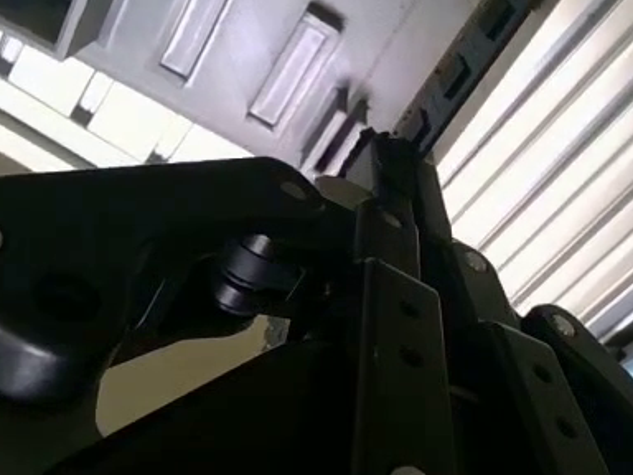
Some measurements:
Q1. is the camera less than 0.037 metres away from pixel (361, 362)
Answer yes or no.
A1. No

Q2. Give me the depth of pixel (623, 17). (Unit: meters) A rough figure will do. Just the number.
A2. 0.27

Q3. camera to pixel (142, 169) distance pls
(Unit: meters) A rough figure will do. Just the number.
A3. 0.10

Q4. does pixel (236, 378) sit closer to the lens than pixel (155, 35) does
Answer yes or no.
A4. Yes

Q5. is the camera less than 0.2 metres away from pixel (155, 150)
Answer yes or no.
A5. No

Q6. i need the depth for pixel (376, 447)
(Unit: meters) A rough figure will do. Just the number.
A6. 0.07

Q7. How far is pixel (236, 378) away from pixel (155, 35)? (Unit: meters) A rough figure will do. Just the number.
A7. 0.23

